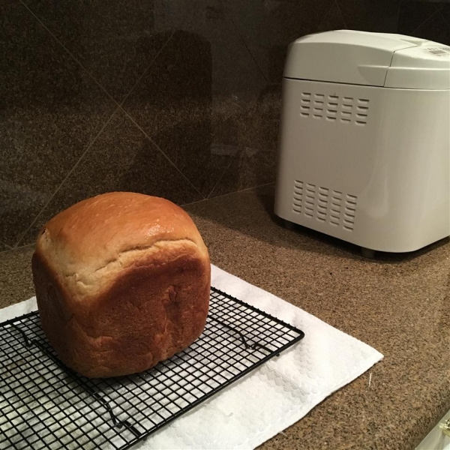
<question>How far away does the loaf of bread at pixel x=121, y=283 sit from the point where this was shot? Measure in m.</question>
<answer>The depth is 0.635 m.</answer>
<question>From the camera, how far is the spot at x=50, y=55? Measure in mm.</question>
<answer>That's 846 mm.</answer>
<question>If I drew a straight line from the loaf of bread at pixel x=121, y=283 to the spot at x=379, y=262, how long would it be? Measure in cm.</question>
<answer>Around 37.3 cm, point to point.</answer>
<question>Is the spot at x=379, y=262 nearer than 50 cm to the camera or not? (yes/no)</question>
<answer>No</answer>
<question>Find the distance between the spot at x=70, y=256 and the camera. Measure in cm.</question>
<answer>That's 63.9 cm.</answer>
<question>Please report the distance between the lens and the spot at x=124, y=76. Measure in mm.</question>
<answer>It's roughly 919 mm from the lens.</answer>
